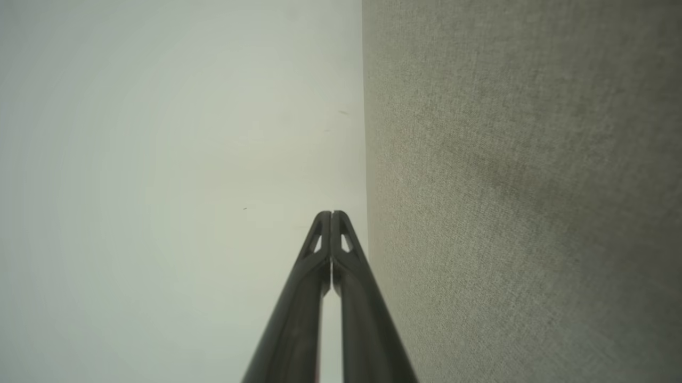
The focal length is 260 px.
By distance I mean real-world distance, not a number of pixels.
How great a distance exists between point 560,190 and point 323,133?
17.11 inches

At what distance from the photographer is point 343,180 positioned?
21.91 inches

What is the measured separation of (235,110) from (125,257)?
39.1 cm

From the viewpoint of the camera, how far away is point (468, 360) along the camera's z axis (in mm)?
172

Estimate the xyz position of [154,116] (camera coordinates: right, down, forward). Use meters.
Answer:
(-0.315, -0.127, 0.433)

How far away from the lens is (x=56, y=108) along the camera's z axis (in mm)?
397

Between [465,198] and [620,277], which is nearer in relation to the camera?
[620,277]

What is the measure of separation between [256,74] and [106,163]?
0.32 metres

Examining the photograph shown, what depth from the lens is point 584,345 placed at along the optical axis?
0.309 feet

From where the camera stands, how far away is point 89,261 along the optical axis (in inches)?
20.26

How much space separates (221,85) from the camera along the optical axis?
0.43m

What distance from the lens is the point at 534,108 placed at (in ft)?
0.32

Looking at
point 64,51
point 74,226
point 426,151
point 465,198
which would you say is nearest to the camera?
point 465,198

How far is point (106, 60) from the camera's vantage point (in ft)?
1.25

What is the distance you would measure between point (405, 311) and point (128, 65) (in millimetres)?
525

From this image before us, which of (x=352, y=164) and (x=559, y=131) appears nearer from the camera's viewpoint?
(x=559, y=131)

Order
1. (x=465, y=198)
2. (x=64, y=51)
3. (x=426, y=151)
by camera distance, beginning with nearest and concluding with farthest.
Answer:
(x=465, y=198), (x=426, y=151), (x=64, y=51)

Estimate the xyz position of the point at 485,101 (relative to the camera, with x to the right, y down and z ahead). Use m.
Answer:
(0.067, -0.042, 0.120)

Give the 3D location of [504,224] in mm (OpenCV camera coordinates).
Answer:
(77, 16, 122)

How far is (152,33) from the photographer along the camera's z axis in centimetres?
37.5

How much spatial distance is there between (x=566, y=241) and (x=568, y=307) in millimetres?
27

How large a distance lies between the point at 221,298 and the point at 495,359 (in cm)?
61.5

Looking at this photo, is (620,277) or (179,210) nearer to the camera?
(620,277)
